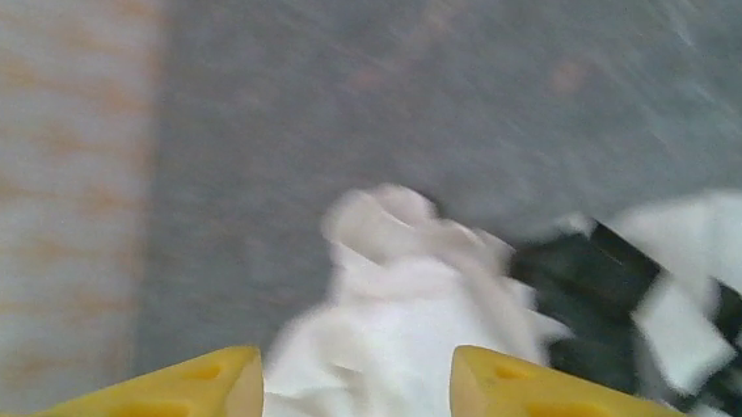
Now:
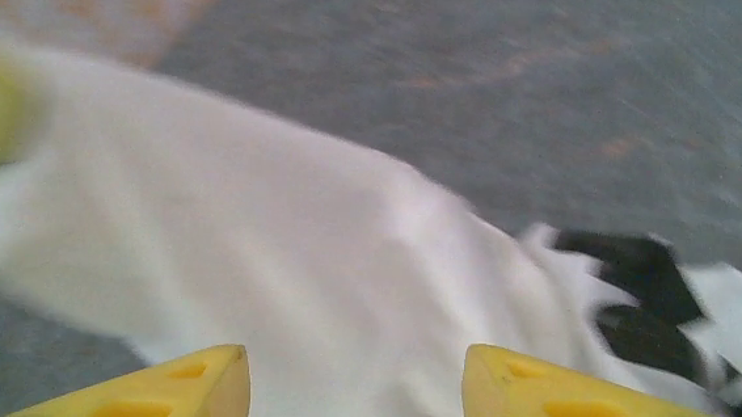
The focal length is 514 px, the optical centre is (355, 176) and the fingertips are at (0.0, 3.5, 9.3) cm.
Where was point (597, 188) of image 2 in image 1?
[565, 133]
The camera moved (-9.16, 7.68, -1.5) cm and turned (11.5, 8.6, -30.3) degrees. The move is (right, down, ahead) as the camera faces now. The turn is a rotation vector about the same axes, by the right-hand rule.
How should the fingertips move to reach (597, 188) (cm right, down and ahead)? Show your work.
Match in image 1: (565, 133)
Lens distortion: small
With the camera's turn undone = (565, 133) rotated by (-11.5, -8.6, 30.3) degrees = (453, 321)
Disparity in x = 453 − 597 = -144 px
Pixels from centre = 453 − 355 = 98 px
Depth = (focal length × move right − pixels from centre × move ahead) ÷ disparity = (514 × (-9.16) − 98 × (-1.5)) ÷ (-144) = (-4708.24 − (-147)) ÷ (-144) = -4561.24 ÷ (-144) = 31.7 cm
Right of the camera = (x − centre x) × depth ÷ focal length = (597 − 355) × 31.7 ÷ 514 = 14.9 cm
Down from the camera = (y − centre y) × depth ÷ focal length = (188 − 176) × 31.7 ÷ 514 = 0.7 cm
Offset = (right, down, depth) − fingertips = (14.9, 0.7, 31.7) − (0.0, 3.5, 9.3) = (14.9, -2.8, 22.4) cm
If I closed now, would that point be between the fingertips? no
